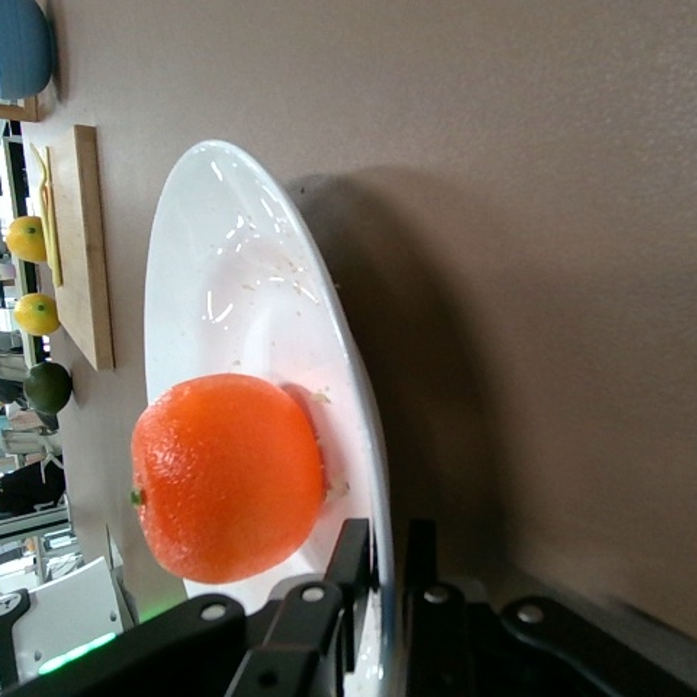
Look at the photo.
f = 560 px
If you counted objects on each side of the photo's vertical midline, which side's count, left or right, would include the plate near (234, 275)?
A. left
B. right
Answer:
A
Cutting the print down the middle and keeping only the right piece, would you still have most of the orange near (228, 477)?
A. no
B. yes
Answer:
A
